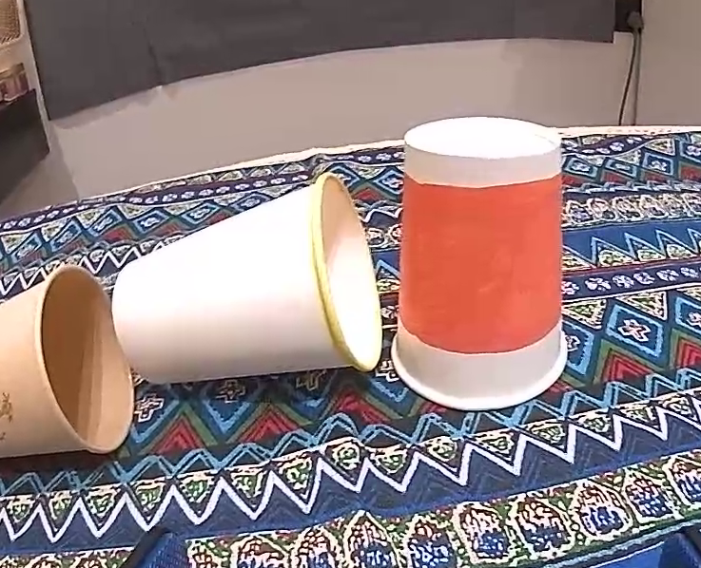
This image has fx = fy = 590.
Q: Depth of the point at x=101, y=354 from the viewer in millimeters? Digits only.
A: 228
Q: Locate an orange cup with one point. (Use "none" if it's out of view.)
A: x=482, y=263
